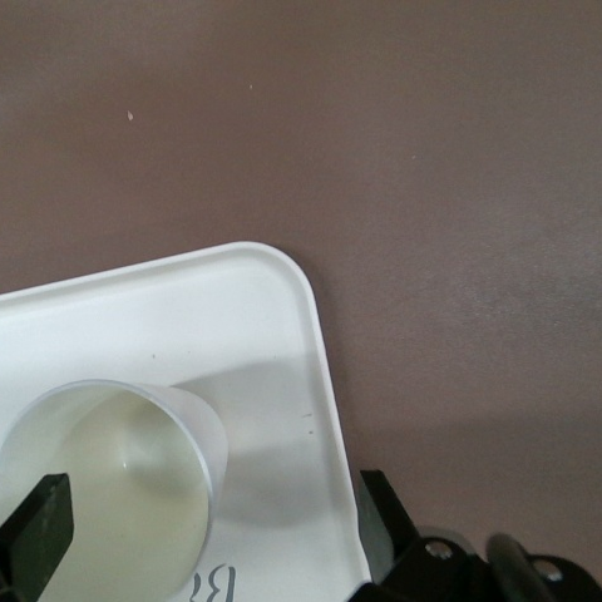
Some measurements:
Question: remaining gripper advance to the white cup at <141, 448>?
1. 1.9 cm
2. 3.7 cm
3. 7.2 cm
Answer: 3.

